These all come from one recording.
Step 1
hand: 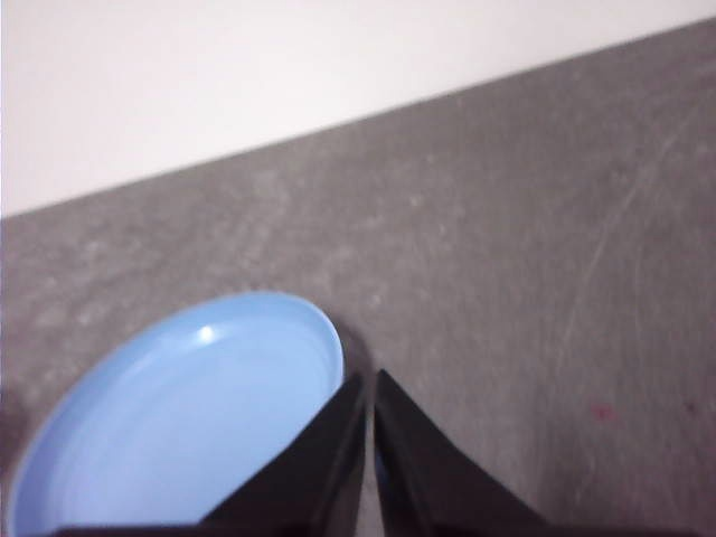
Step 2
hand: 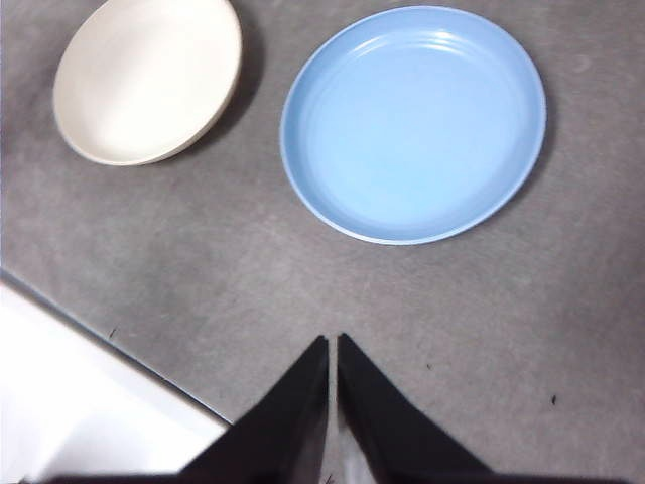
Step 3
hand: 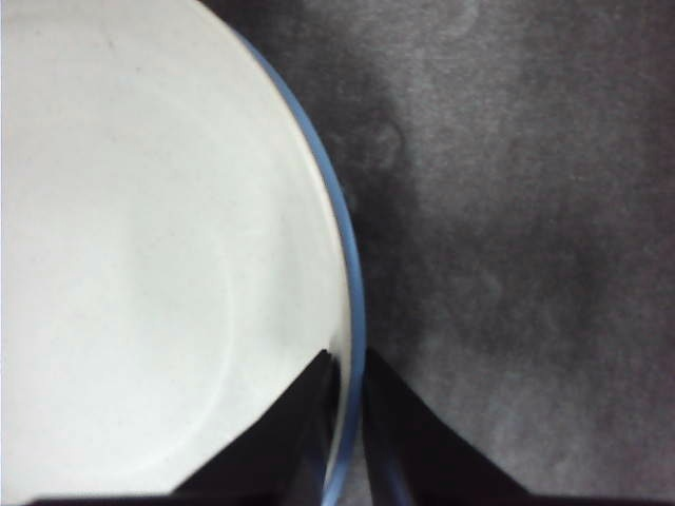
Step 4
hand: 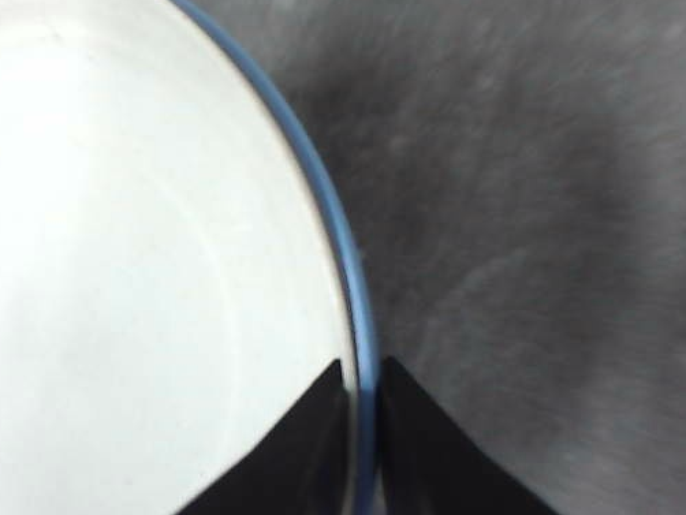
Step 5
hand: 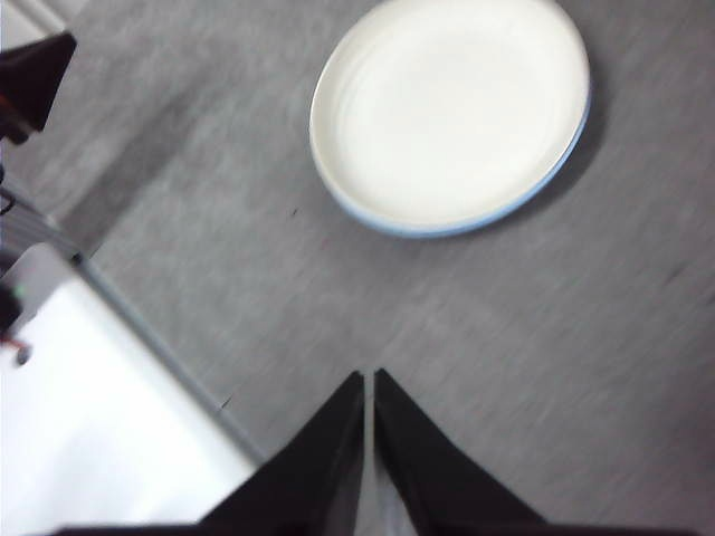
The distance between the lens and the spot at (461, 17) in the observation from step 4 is 265 mm.
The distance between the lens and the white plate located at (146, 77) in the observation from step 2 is 451 mm.
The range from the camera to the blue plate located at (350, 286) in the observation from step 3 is 119 mm.
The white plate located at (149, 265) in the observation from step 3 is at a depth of 161 mm.
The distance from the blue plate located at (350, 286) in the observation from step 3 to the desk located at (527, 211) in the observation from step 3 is 54 mm.
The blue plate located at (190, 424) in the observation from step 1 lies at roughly 317 mm from the camera.
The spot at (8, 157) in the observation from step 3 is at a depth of 173 mm.
